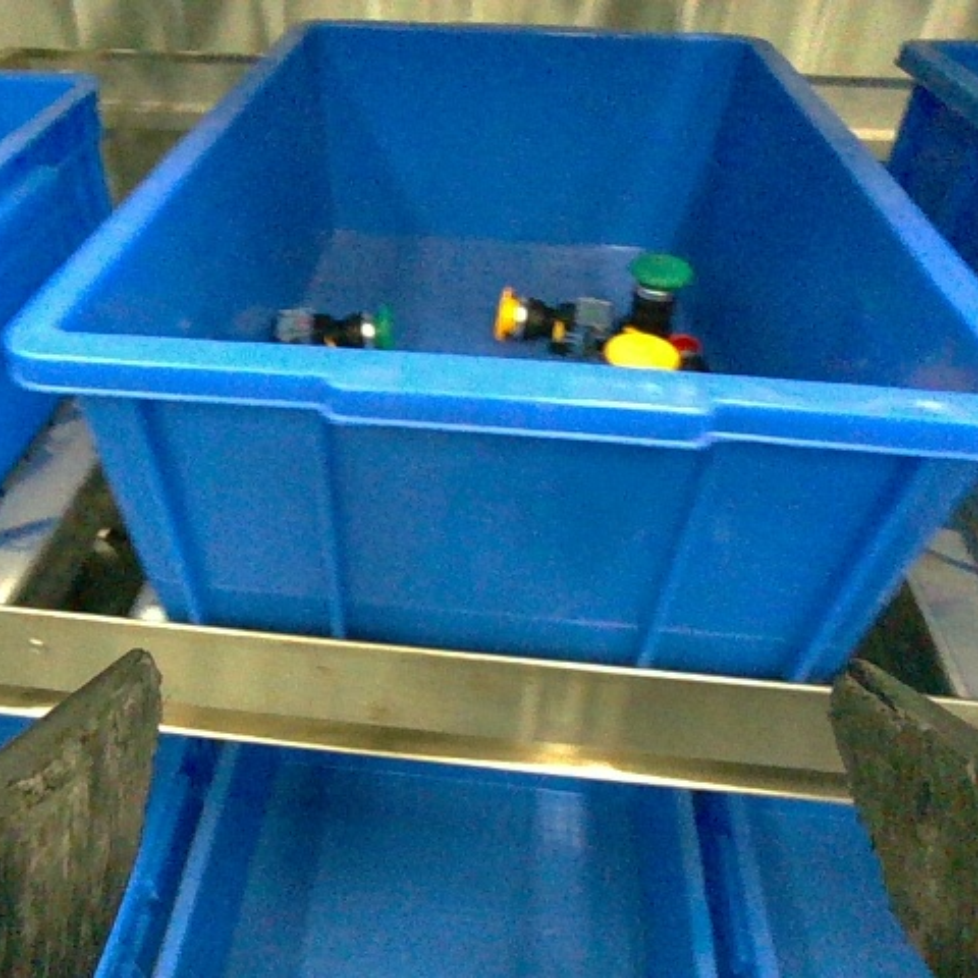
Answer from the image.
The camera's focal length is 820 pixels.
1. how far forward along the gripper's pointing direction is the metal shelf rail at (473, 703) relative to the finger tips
7.1 inches.
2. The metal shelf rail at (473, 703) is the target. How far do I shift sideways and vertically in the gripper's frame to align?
0.7 inches right; 7.1 inches down.
